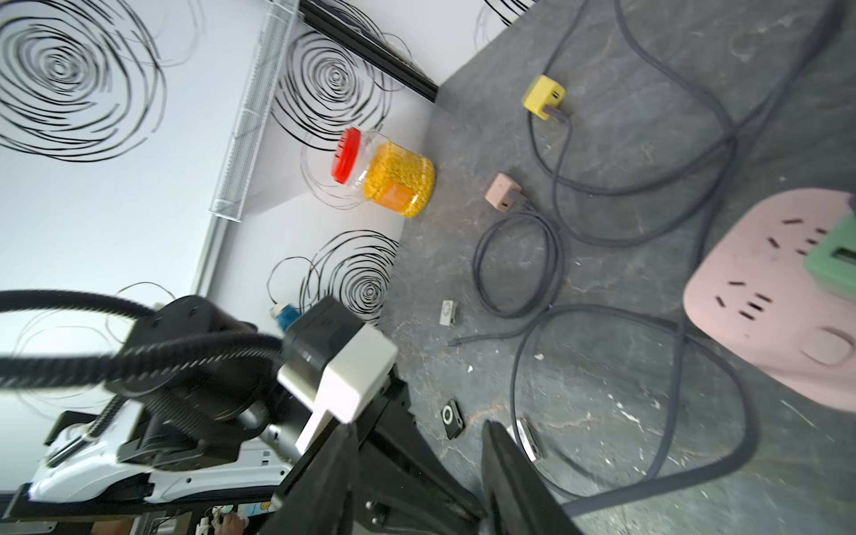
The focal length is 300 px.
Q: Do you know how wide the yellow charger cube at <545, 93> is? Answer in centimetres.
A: 4.6
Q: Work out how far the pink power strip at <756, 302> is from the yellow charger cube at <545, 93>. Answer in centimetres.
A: 31.6
